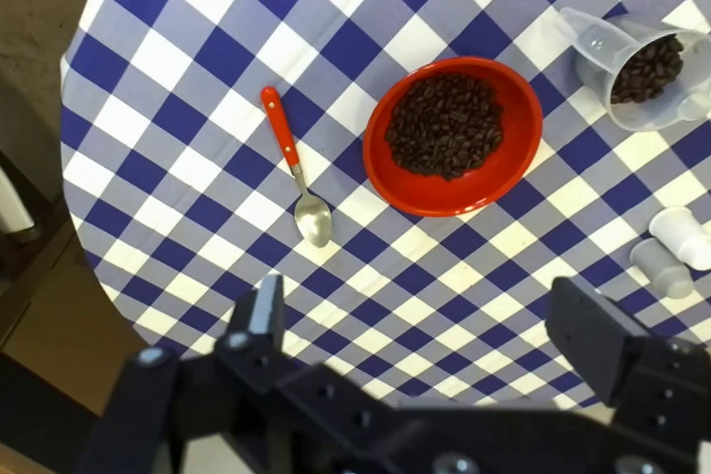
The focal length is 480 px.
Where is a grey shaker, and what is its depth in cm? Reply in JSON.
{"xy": [661, 266], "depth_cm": 53.6}
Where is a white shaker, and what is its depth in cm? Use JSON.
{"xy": [684, 237], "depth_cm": 51.6}
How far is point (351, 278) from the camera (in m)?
0.617
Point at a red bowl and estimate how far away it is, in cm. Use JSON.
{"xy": [517, 164], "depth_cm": 46.5}
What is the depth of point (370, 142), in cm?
44.5
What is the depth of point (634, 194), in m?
0.537
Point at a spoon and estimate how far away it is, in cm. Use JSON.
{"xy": [303, 188], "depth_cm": 53.1}
